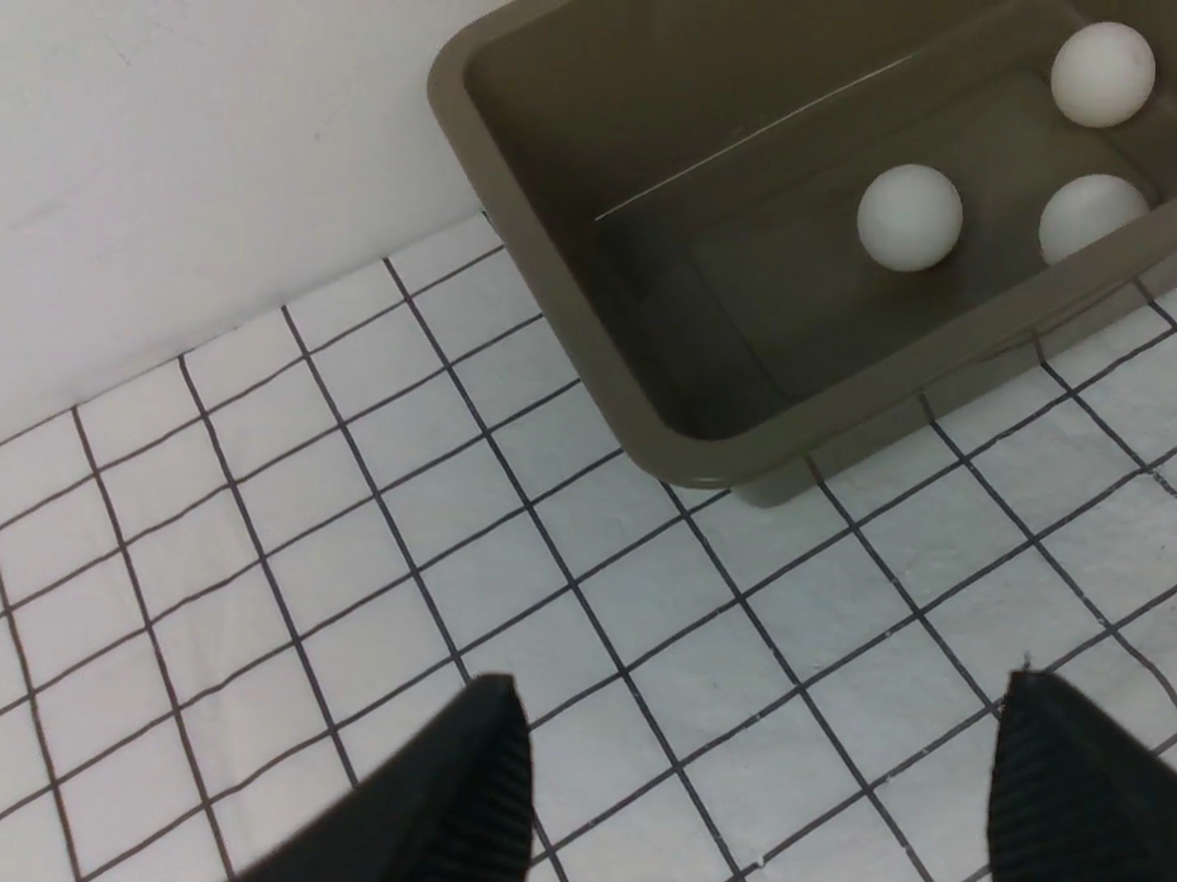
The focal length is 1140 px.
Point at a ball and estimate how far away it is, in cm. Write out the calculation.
Position in the image: (913, 200)
Edges: (909, 165), (909, 271)
Apparent size = 271 − 165 = 106 px
Real size ≈ 3.9 cm
Depth = focal length × real size / apparent size = 1140 × 3.9 / 106 = 41.9 cm
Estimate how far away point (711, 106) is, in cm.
48.3
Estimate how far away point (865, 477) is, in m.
0.413
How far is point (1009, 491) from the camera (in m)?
0.404
